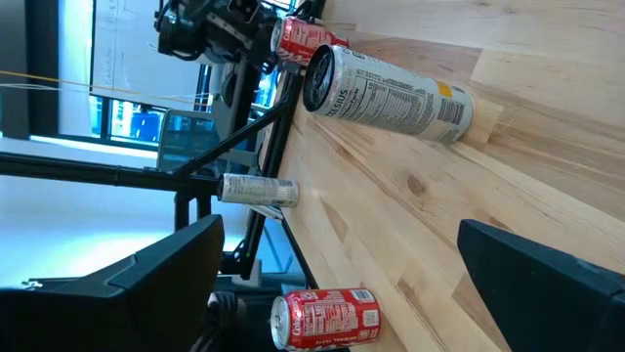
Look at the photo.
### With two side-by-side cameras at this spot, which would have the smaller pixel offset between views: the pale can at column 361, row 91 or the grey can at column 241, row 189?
the grey can

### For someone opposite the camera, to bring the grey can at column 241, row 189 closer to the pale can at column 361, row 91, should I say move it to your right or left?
left

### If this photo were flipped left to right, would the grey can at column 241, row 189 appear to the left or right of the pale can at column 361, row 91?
right

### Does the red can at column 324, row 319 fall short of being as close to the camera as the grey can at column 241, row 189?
no

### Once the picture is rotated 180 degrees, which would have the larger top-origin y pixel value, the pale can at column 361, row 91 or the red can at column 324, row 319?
the pale can

